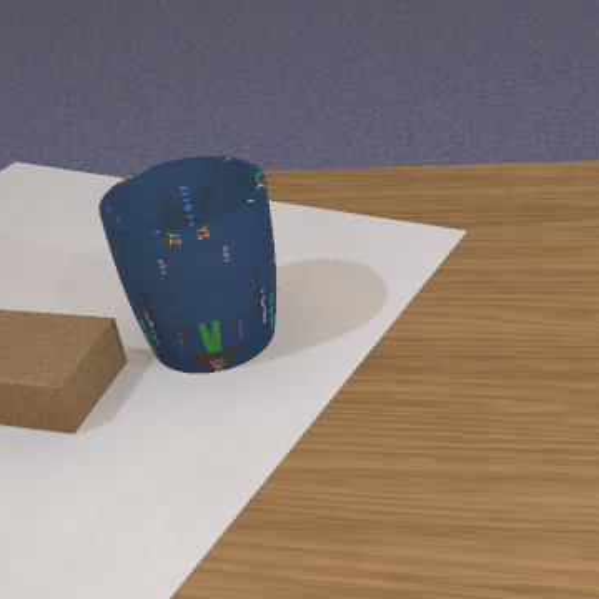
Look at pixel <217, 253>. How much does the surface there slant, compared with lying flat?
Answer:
approximately 89°
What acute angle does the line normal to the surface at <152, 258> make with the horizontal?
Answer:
approximately 1°
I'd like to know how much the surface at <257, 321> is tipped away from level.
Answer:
approximately 81°
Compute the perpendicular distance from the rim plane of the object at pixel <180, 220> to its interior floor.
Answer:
approximately 2.7 inches
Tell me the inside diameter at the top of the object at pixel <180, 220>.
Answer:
approximately 2.5 inches
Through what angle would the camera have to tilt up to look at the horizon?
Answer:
approximately 32°
